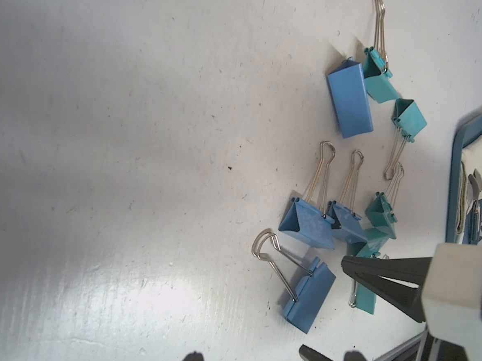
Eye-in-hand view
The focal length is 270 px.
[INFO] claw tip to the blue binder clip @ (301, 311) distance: 13.7 centimetres
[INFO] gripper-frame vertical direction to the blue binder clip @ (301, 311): down
